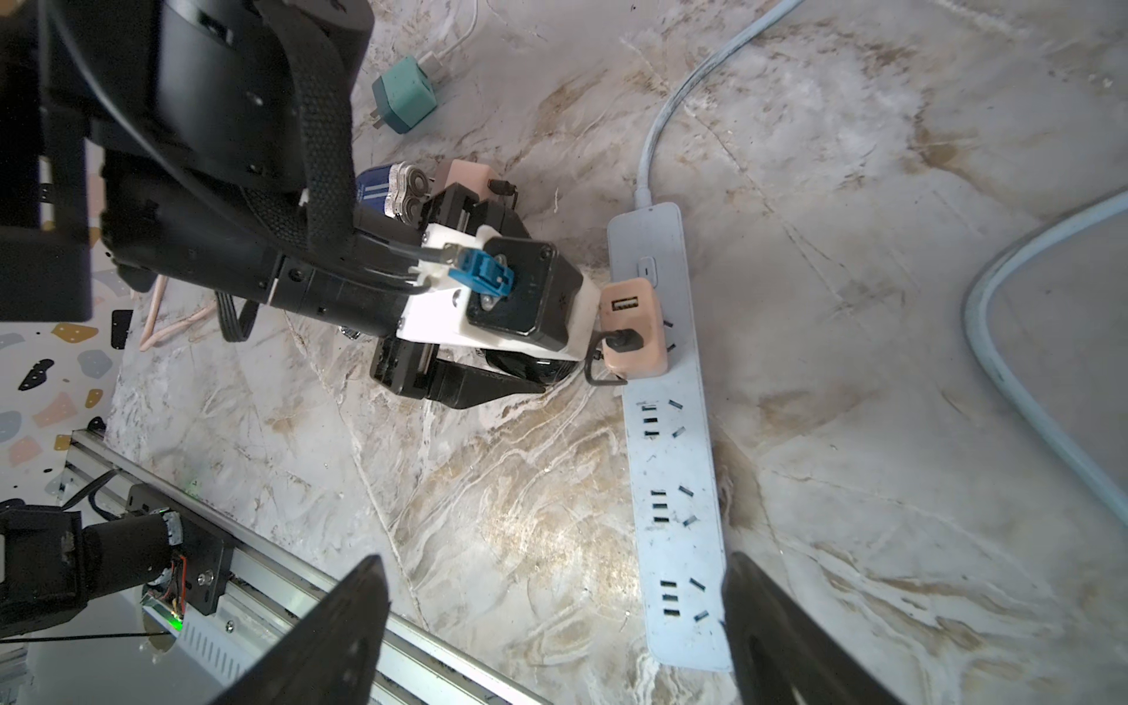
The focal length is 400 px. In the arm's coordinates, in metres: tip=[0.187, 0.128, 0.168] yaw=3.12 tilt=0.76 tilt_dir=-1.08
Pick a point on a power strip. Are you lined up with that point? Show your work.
Power strip: pixel (672, 489)
Spot straight below the gripper: (658, 495)
Gap right in the image ≈ 0.008 m
Gap up in the image ≈ 0.003 m
Image right, in the arm's axes = (cos(yaw), sin(yaw)) = (cos(3.12), sin(3.12)) = (-1.000, 0.022)
Image up, in the arm's axes = (-sin(yaw), cos(yaw)) = (-0.022, -1.000)
Move = gap right × image right + gap up × image up = 0.008 × (-1.000, 0.022) + 0.003 × (-0.022, -1.000) = (-0.008, -0.003) m
Goal = tip + move = (0.187, 0.128) + (-0.008, -0.003) = (0.179, 0.125) m
Length of the move = √((-0.008)² + (-0.003)²) = 0.009 m
Lined up (within 0.02 m)? 0.009 < 0.02, so yes
